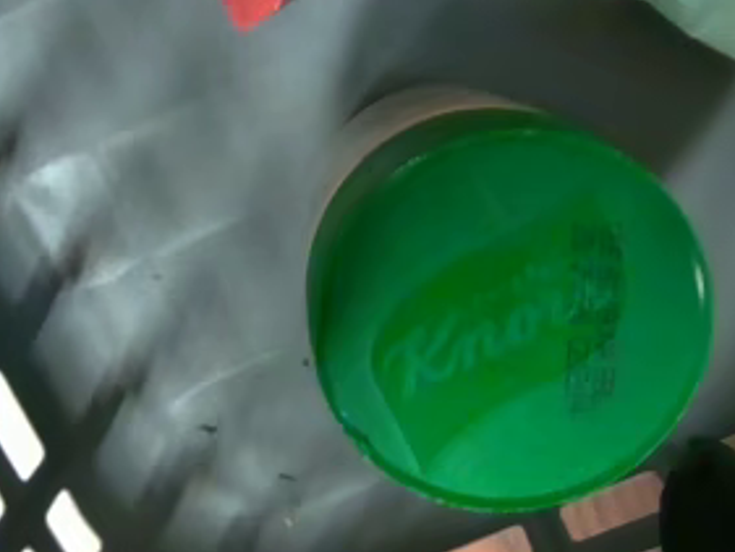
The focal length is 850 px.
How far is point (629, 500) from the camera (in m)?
0.210
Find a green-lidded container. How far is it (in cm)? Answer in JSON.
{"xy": [506, 273], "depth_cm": 13.8}
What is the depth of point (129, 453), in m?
0.232
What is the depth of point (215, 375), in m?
0.230
